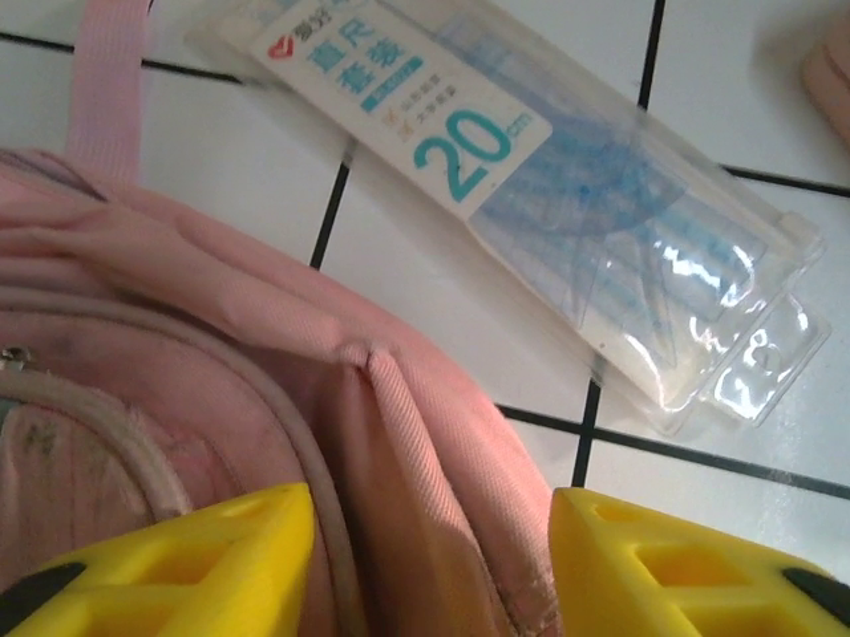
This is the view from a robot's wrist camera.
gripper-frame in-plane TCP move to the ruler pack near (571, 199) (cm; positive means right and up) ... (+5, +3)
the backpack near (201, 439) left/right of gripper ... left
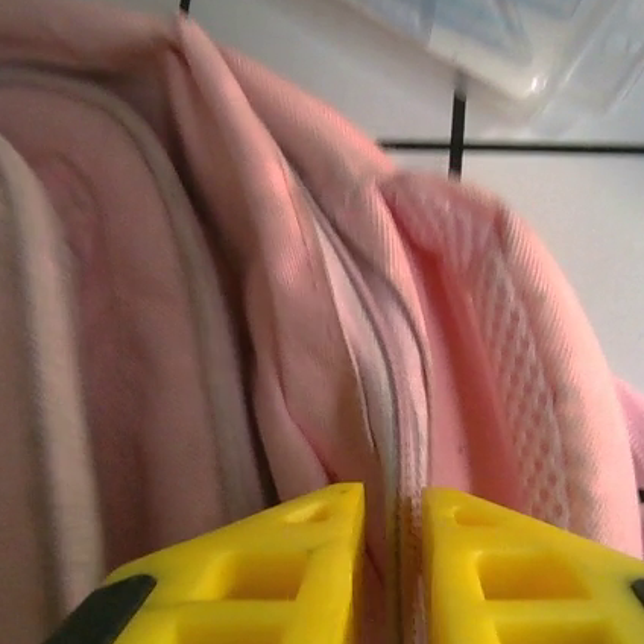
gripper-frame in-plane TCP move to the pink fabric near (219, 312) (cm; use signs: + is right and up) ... (-4, +1)
